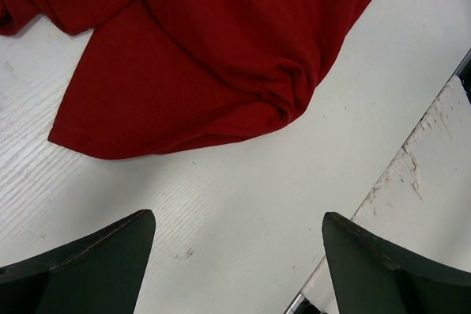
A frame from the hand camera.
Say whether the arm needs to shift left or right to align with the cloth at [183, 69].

Left.

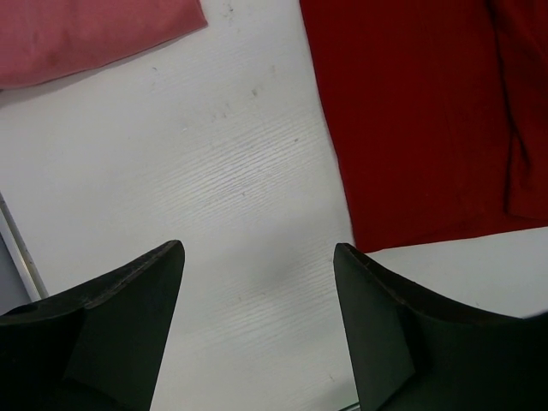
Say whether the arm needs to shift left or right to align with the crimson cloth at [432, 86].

Right.

